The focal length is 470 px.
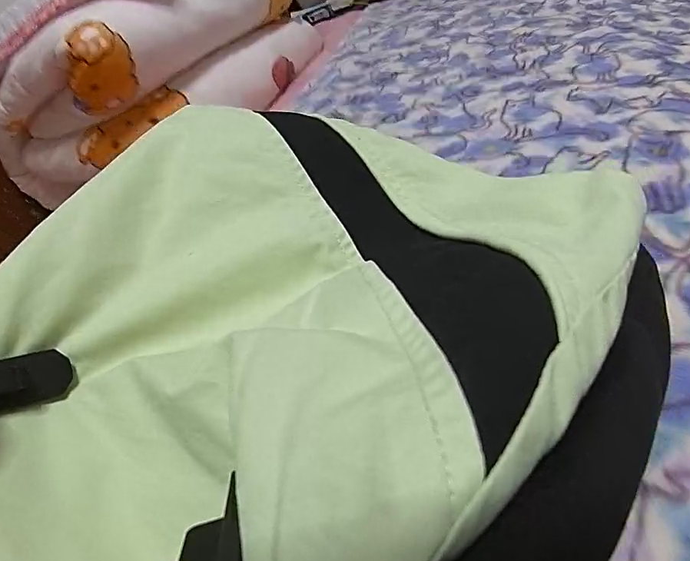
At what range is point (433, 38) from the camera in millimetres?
756

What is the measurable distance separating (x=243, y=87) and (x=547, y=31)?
1.756 ft

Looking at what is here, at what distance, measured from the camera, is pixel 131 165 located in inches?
7.44

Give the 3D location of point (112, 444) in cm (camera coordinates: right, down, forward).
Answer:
(-8.4, 5.8, 14.7)

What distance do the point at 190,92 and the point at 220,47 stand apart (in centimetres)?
14.5

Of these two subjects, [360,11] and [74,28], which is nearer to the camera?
[74,28]

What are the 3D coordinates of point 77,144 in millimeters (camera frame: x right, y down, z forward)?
(-446, -255, 696)

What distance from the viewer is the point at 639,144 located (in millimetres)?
353

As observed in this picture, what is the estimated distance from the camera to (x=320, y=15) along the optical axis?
4.618 feet

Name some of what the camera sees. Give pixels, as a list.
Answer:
- black panel (501,510)

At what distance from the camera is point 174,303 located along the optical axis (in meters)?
0.173

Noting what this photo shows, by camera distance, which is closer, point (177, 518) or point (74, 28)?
point (177, 518)

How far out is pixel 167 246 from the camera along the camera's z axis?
0.601 ft

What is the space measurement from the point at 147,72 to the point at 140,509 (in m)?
0.711

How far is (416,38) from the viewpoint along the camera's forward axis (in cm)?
78.6

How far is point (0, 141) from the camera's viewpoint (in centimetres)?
73.8

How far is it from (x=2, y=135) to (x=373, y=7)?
3.044 feet

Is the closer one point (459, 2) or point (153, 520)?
point (153, 520)
